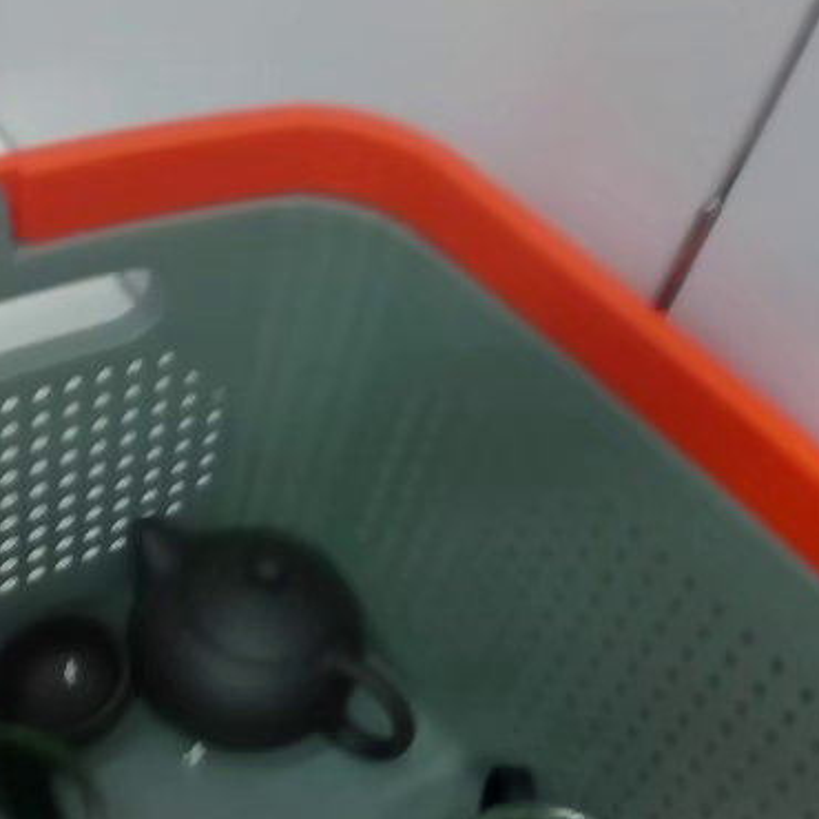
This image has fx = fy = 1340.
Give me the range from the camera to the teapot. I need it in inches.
17.7 in
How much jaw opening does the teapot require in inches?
3.3 in
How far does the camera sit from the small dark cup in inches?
17.5 in
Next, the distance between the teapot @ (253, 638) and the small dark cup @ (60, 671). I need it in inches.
2.5 in
